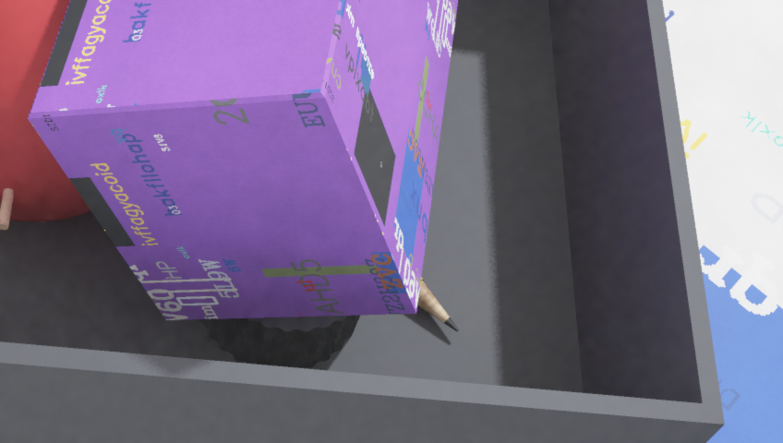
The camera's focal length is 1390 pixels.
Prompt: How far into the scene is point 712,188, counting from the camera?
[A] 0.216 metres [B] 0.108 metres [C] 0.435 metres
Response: [C]

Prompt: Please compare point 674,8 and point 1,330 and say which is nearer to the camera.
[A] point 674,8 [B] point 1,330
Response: [B]

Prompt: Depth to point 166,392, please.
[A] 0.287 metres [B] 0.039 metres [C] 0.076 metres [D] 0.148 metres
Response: [A]

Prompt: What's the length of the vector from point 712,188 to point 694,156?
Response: 0.013 metres

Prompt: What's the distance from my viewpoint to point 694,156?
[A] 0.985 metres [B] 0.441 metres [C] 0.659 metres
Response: [B]

